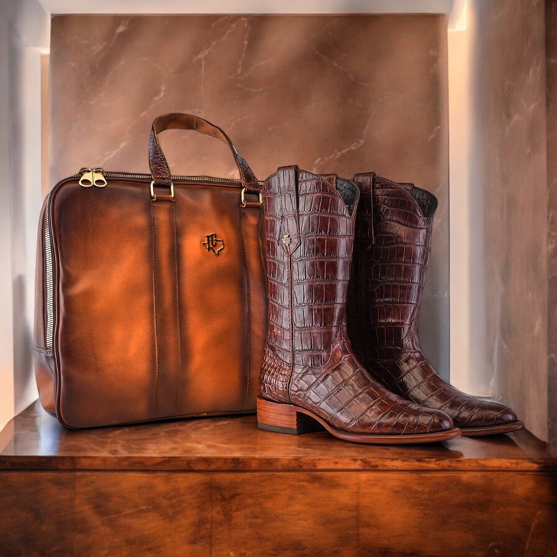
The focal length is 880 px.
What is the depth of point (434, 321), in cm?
159.9
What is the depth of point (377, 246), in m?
1.289
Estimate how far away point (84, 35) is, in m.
1.591
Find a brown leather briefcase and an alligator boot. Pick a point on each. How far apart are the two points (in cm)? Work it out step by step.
Brown leather briefcase: at (150, 292), depth ≈ 127.2 cm
Alligator boot: at (320, 322), depth ≈ 120.4 cm
Difference in the image plane ≈ 24.5 cm
Depth difference = 127.2 - 120.4 = 6.8 cm
Total distance = sqrt(difference in the image plane^2 + depth difference^2) = sqrt(24.5^2 + 6.8^2) = 25.4 cm
